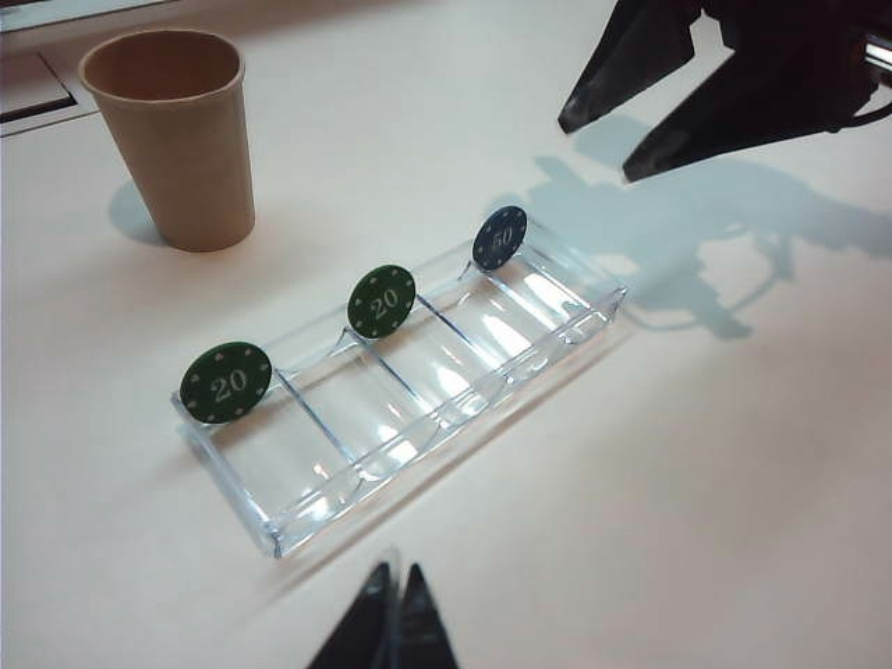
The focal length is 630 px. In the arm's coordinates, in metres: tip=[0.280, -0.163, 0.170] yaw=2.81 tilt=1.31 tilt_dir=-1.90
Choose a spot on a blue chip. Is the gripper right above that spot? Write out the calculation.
Blue chip: pixel (499, 237)
Going straight down, the gripper lands: below the image
Gap right in the image ≈ 0.030 m
Gap up in the image ≈ 0.246 m
Image right, in the arm's axes = (cos(yaw), sin(yaw)) = (cos(2.81), sin(2.81)) = (-0.946, 0.326)
Image up, in the arm's axes = (-sin(yaw), cos(yaw)) = (-0.326, -0.946)
Move = gap right × image right + gap up × image up = 0.030 × (-0.946, 0.326) + 0.246 × (-0.326, -0.946) = (-0.109, -0.223) m
Target = tip + move = (0.280, -0.163) + (-0.109, -0.223) = (0.171, -0.386) m
Length of the move = √((-0.109)² + (-0.223)²) = 0.248 m
Lined up (within 0.02 m)? 0.248 ≥ 0.02, so no
